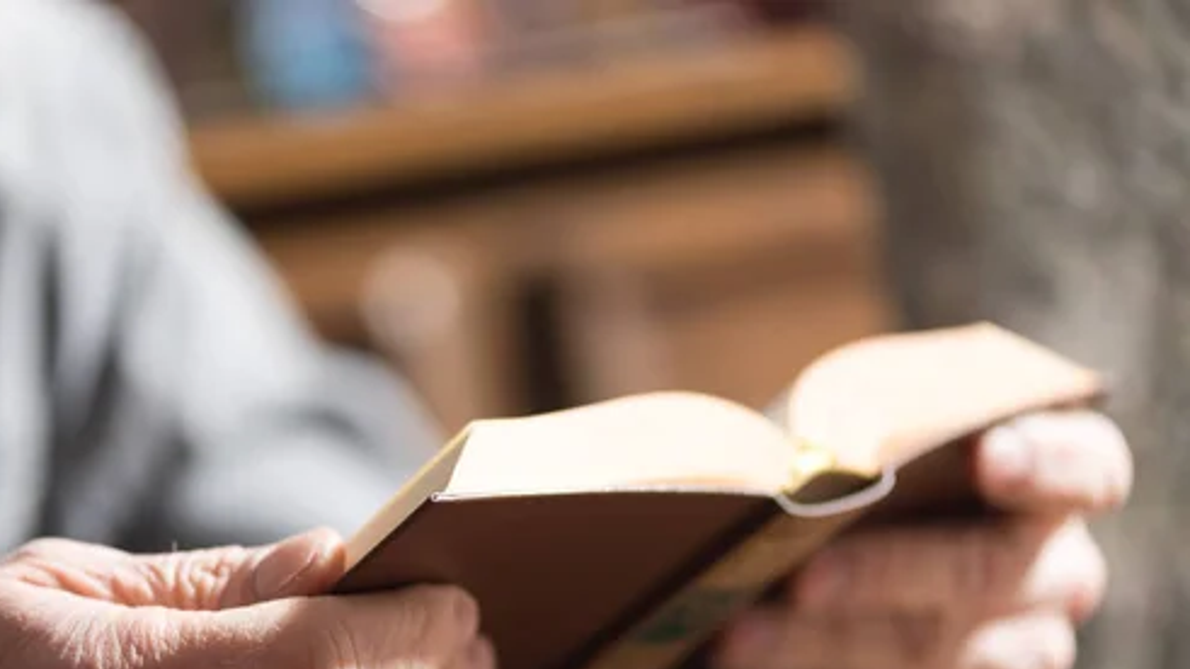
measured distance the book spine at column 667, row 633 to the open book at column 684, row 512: 9.6 centimeters
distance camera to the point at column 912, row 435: 81.6 centimeters
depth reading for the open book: 77.5 centimeters
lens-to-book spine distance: 86.3 centimeters
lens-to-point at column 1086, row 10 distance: 116.8 centimeters
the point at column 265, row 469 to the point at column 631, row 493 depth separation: 49.7 centimeters
